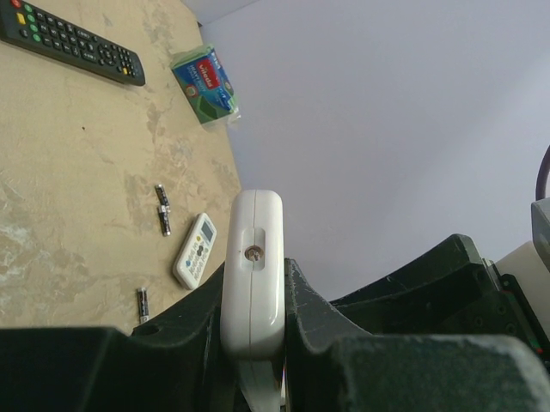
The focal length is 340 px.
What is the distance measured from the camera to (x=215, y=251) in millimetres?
595

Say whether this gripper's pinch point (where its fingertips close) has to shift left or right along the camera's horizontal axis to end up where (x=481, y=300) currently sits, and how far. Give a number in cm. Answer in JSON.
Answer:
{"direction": "right", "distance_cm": 11.1}

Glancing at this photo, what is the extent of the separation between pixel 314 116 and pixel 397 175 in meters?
0.233

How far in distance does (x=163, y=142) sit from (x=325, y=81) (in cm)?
42.4

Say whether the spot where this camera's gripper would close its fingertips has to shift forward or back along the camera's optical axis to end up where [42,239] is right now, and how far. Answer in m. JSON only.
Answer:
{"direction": "forward", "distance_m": 0.150}

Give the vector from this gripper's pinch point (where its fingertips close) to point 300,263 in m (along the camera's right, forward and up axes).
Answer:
(0.056, 0.659, -0.107)

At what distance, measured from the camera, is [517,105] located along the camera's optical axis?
663mm

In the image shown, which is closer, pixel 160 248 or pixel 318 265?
pixel 160 248

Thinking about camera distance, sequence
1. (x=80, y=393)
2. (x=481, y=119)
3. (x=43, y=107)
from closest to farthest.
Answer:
(x=80, y=393) → (x=43, y=107) → (x=481, y=119)

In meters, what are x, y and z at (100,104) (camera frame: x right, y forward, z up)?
(-0.224, 0.413, 0.130)

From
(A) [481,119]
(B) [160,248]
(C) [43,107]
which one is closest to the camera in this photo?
(C) [43,107]

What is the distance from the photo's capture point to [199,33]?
785mm

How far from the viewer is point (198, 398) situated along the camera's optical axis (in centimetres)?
6.6

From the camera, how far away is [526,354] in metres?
0.032

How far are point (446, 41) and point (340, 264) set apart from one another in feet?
1.748

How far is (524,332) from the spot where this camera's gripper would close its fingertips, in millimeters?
122

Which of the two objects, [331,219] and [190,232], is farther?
[331,219]

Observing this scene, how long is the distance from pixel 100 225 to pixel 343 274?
557 mm

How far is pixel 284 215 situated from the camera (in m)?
0.810

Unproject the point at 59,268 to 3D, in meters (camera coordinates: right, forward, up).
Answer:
(-0.204, 0.306, -0.055)

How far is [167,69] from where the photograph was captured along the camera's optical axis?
595 millimetres

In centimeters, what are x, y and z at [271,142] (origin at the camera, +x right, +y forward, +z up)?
(-2.1, 81.0, 15.9)

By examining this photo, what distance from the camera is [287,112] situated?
79.8 centimetres

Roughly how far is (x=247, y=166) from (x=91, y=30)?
44.9 centimetres

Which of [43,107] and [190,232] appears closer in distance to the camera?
[43,107]

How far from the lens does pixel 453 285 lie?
184 mm

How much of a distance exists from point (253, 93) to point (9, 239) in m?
0.647
